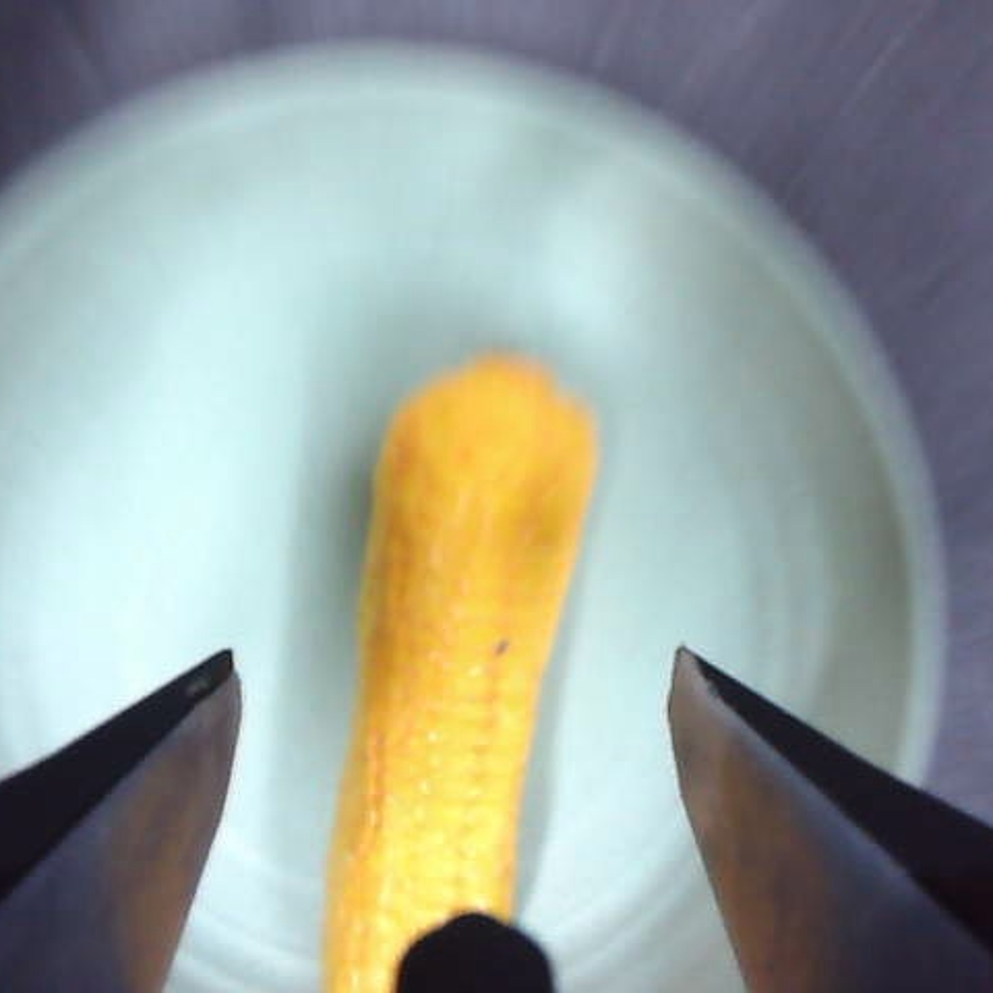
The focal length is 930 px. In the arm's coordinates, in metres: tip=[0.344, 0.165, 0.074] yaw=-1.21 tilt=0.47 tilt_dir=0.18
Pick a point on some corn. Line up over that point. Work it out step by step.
Corn: pixel (466, 663)
Going straight down, the gripper lands at: (444, 659)
Gap right in the image ≈ 0.004 m
Gap up in the image ≈ 0.000 m
Image right, in the arm's axes = (cos(yaw), sin(yaw)) = (cos(-1.21), sin(-1.21)) = (0.353, -0.936)
Image up, in the arm's axes = (-sin(yaw), cos(yaw)) = (0.936, 0.353)
Move = gap right × image right + gap up × image up = 0.004 × (0.353, -0.936) + 0.000 × (0.936, 0.353) = (0.001, -0.004) m
Goal = tip + move = (0.344, 0.165) + (0.001, -0.004) = (0.345, 0.161) m
Length of the move = √(0.001² + (-0.004)²) = 0.004 m
Lined up before the move (within 0.02 m)? 0.004 < 0.02, so yes
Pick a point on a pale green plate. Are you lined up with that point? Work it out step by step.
Pale green plate: pixel (50, 412)
Going straight down, the gripper lands at: (444, 659)
Gap right in the image ≈ -0.074 m
Gap up in the image ≈ 0.045 m
Image right, in the arm's axes = (cos(yaw), sin(yaw)) = (cos(-1.21), sin(-1.21)) = (0.353, -0.936)
Image up, in the arm's axes = (-sin(yaw), cos(yaw)) = (0.936, 0.353)
Move = gap right × image right + gap up × image up = -0.074 × (0.353, -0.936) + 0.045 × (0.936, 0.353) = (0.016, 0.085) m
Goal = tip + move = (0.344, 0.165) + (0.016, 0.085) = (0.360, 0.250) m
Length of the move = √(0.016² + 0.085²) = 0.086 m
Lined up (within 0.02 m)? 0.086 ≥ 0.02, so no
